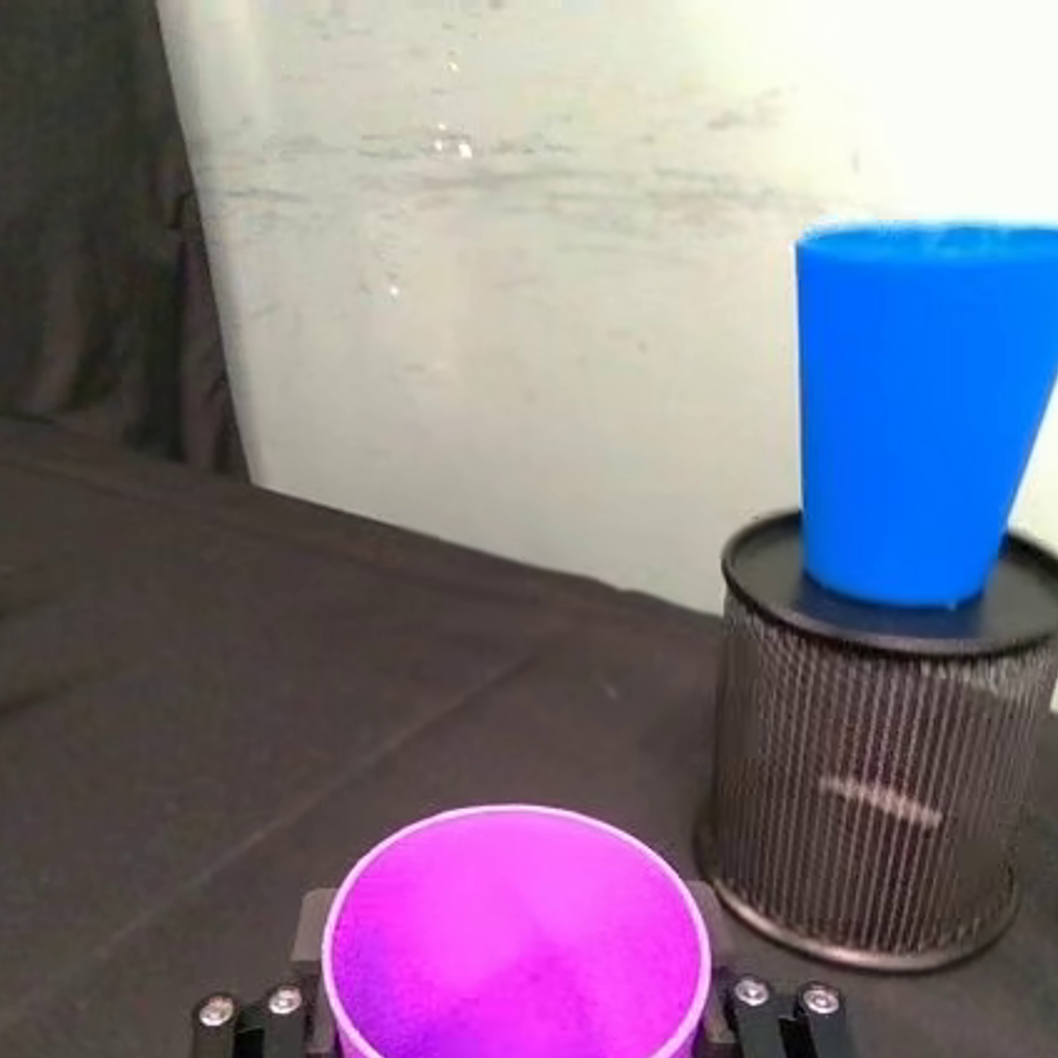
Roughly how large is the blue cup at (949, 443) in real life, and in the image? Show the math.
Actual size ~ 9.3 cm
Endpoints: (949, 225), (949, 605)
Size in pixels = 605 - 225 = 380 px
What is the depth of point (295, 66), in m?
0.850
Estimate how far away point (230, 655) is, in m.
0.429
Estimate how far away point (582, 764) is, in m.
0.342
